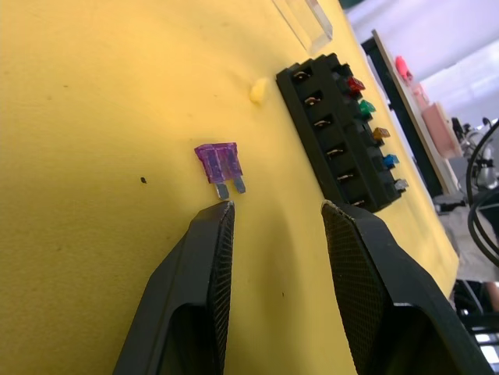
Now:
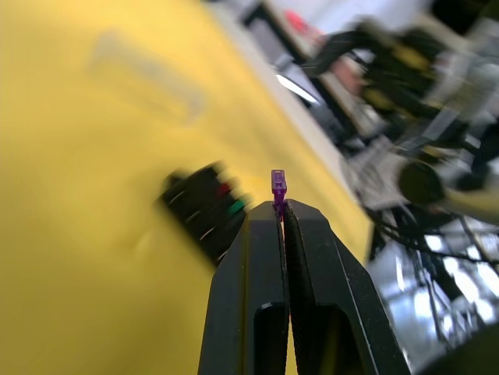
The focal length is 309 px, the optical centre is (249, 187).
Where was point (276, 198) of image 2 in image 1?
on the gripper
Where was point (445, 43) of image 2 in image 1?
out of view
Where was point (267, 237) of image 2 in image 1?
on the gripper
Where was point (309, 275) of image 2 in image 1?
on the gripper
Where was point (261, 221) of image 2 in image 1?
on the gripper
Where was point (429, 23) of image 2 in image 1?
out of view
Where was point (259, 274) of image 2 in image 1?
on the gripper
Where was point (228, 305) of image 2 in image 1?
on the gripper
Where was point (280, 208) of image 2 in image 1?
on the gripper
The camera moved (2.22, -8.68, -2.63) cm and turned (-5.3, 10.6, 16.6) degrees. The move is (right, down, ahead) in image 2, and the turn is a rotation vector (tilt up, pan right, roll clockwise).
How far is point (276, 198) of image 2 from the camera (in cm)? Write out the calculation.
Match in image 1: it moves with the camera, so can't triangulate
Estimated depth: about 9.4 cm
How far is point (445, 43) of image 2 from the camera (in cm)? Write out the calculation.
Match in image 1: out of view, so can't triangulate
Estimated depth: about 22.0 cm
